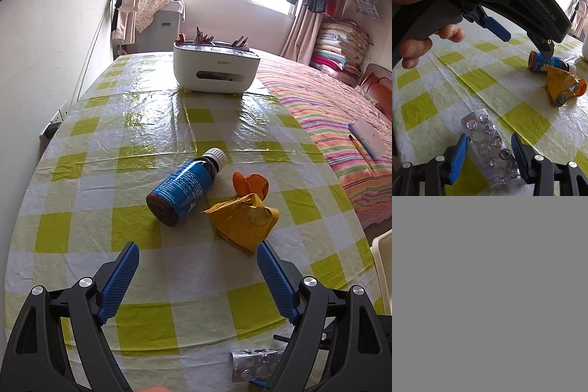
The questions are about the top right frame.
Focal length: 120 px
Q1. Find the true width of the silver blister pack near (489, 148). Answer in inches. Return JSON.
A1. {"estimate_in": 1.2}

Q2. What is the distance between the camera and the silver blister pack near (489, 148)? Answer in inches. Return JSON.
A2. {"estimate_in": 4.2}

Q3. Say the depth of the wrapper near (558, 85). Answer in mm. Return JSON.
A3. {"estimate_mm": 167}

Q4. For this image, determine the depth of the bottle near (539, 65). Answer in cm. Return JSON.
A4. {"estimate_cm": 20.6}

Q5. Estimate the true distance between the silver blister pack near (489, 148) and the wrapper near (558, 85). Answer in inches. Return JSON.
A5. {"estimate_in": 5.8}

